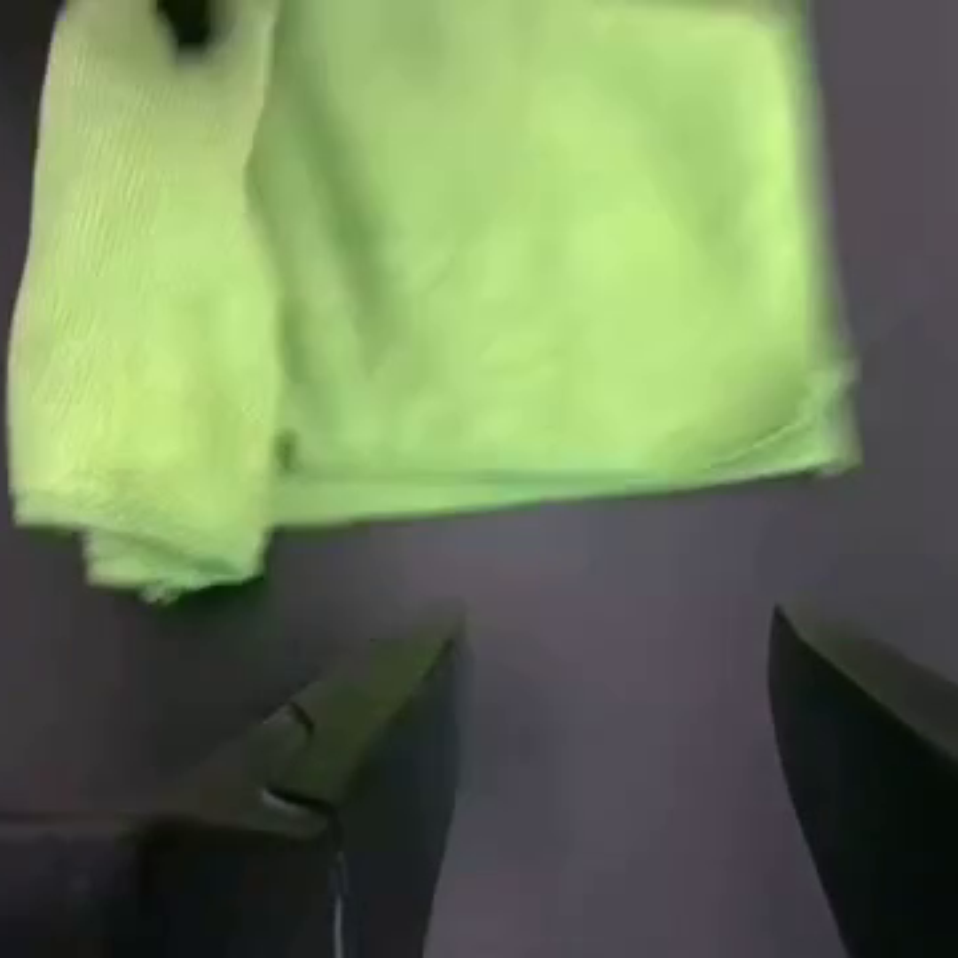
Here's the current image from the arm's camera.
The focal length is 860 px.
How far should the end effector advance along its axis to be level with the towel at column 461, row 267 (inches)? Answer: roughly 5.0 inches
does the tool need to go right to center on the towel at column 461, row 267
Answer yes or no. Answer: no
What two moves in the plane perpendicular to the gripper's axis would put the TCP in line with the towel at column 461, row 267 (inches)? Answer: 1.2 inches to the left, 1.2 inches up
